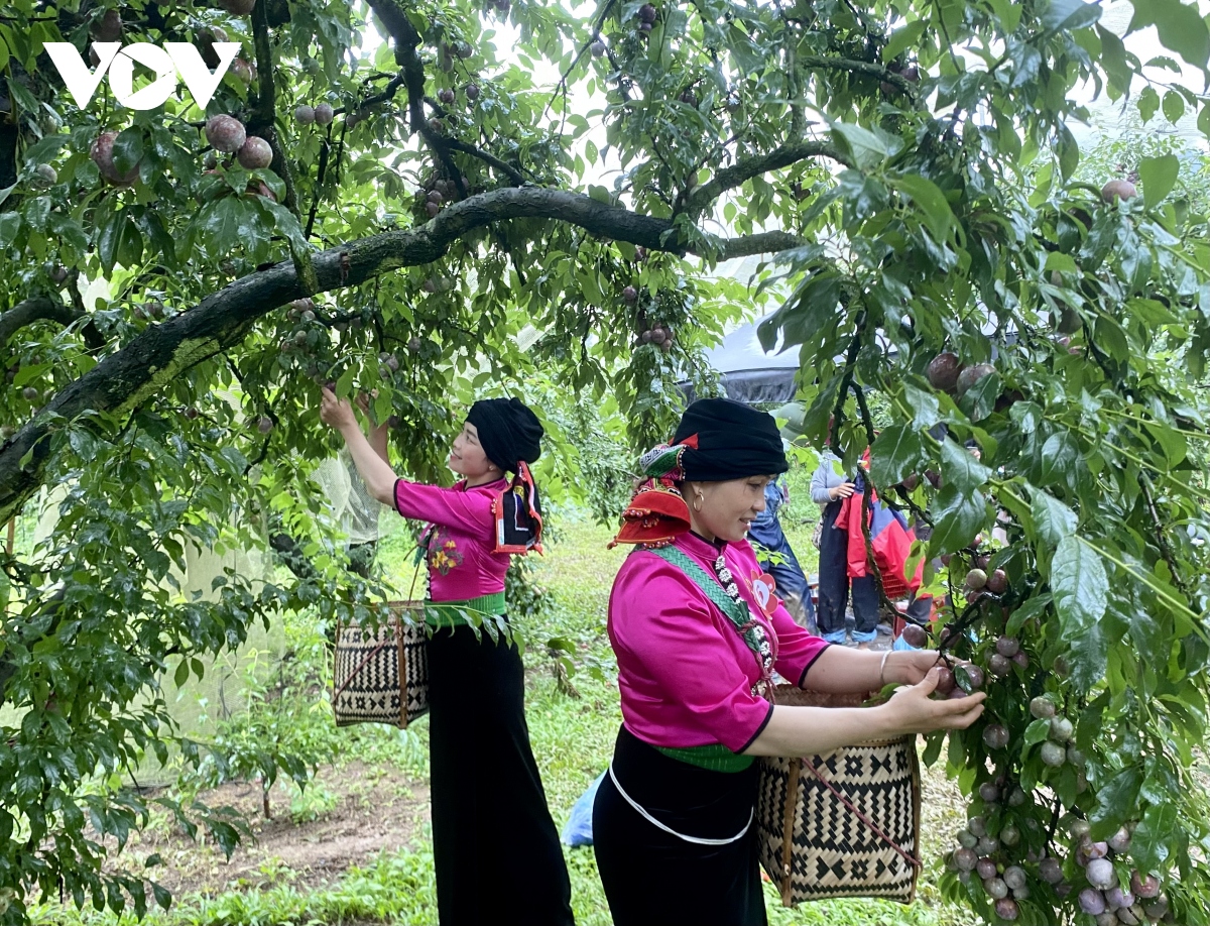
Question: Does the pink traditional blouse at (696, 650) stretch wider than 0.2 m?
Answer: Yes

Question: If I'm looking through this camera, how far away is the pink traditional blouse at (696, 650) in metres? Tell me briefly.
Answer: The distance between the lens and the pink traditional blouse at (696, 650) is 2.16 m.

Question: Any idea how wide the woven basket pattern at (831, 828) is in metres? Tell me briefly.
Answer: Edge to edge, the woven basket pattern at (831, 828) spans 0.28 m.

